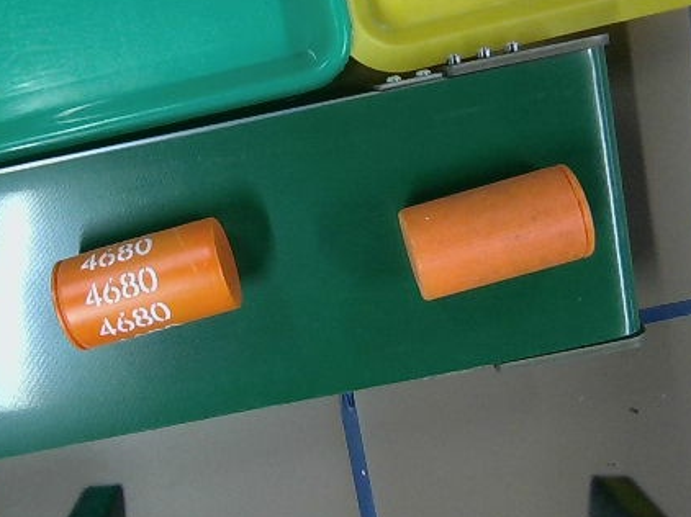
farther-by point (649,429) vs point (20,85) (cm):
7.9
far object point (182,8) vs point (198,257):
point (182,8)
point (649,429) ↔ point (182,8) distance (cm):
38.6
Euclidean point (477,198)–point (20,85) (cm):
26.4
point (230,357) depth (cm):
39.8
